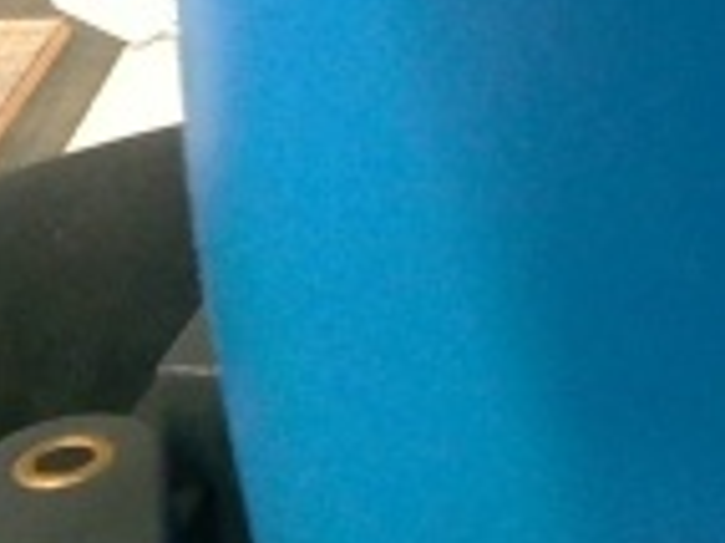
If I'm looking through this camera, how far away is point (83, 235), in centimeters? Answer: It's roughly 44.2 cm from the lens.
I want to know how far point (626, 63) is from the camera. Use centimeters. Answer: It's 4.1 cm away.
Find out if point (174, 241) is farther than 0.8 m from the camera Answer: No.
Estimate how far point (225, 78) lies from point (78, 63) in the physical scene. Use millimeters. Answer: Estimated: 1737 mm.
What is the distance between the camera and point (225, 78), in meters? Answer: Somewhere near 0.055 m.
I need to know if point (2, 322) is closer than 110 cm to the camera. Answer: Yes.
